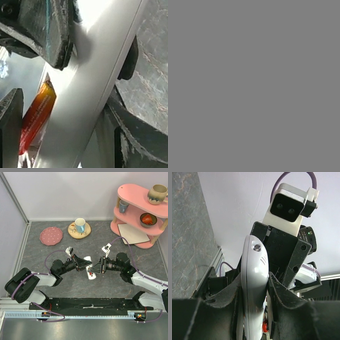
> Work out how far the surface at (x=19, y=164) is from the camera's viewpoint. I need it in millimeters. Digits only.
150
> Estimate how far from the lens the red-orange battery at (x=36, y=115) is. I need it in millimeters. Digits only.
134
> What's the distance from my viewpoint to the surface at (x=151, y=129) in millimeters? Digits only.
96
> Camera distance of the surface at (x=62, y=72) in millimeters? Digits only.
116
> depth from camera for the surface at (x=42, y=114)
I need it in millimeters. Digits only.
133
